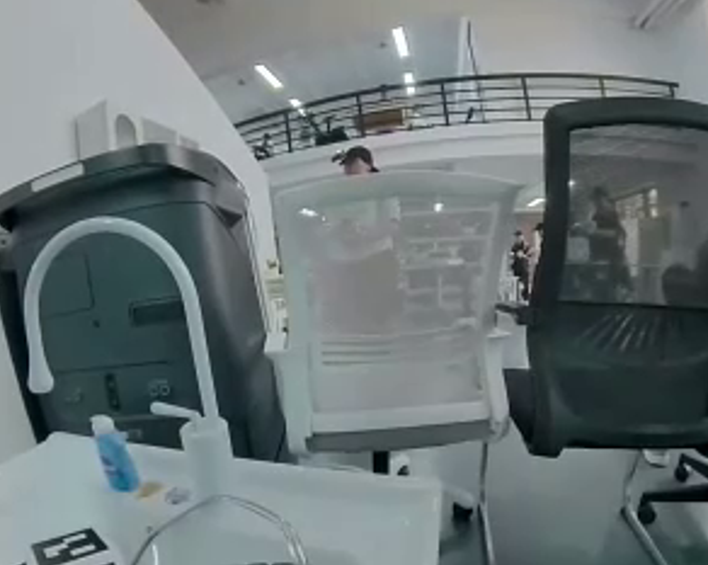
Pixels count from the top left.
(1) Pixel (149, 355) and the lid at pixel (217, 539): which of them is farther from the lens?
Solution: My answer is pixel (149, 355).
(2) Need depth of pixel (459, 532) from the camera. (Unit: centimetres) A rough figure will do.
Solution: It's 91 cm away.
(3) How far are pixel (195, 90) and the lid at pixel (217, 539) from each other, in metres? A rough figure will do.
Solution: The distance is about 3.67 m.
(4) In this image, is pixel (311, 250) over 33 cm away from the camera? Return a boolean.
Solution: true
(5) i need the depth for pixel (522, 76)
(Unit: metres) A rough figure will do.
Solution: Its depth is about 5.48 m.
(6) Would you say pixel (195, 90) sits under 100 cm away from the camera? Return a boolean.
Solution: false
